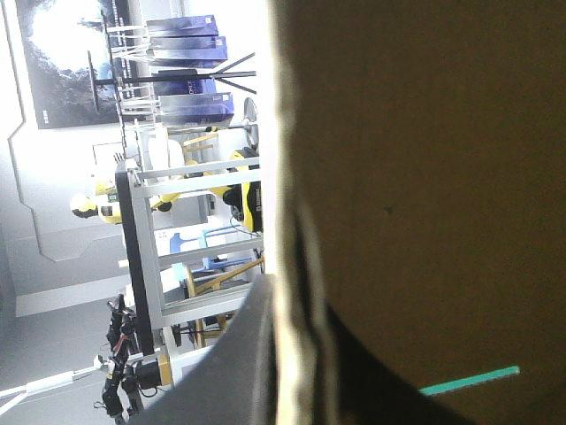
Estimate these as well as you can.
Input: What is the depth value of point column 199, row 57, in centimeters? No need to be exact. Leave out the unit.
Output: 270
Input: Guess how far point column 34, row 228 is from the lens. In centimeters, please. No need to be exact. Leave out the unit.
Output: 490
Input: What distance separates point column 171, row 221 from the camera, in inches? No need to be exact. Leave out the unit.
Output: 233
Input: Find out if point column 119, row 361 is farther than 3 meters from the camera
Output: nope
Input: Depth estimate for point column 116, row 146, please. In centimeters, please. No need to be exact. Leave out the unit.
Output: 489
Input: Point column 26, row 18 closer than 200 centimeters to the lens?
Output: nope
